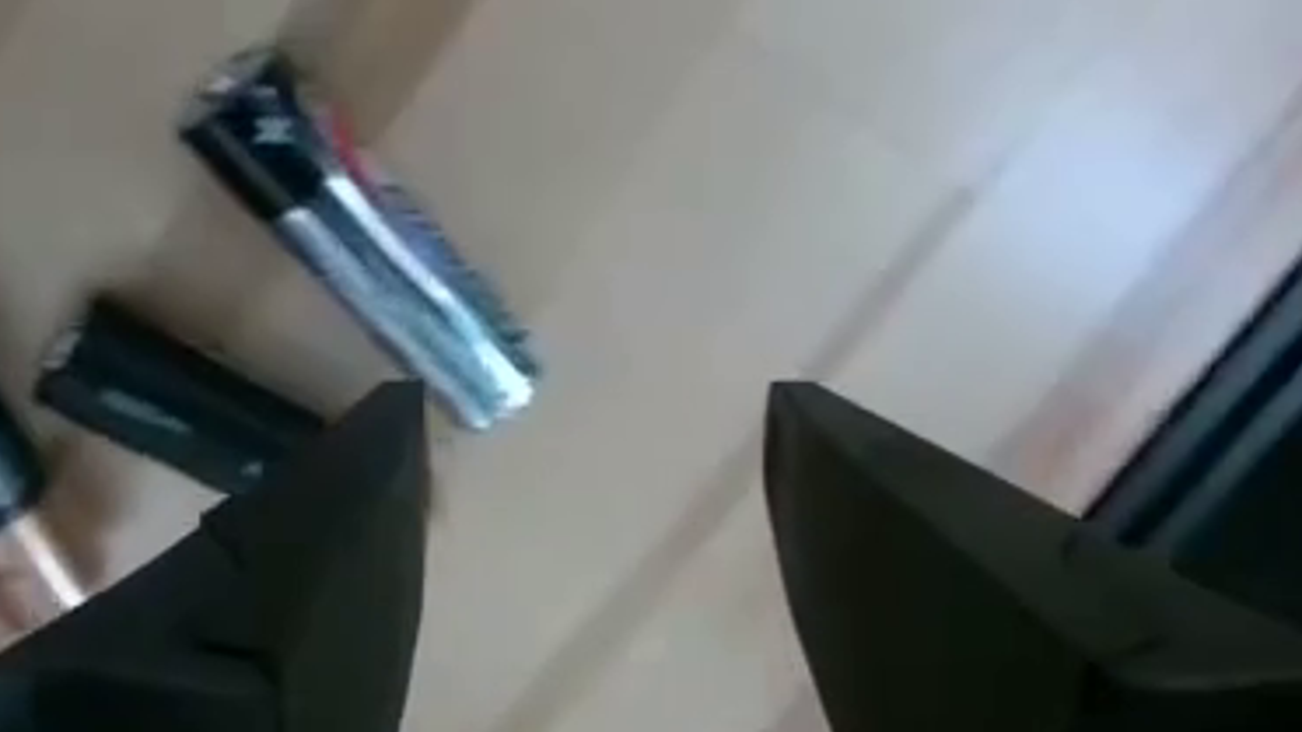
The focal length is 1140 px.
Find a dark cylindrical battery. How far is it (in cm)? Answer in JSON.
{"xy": [264, 134], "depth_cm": 13.0}
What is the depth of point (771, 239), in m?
0.154
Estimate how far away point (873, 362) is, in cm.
16.7
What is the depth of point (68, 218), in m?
0.134
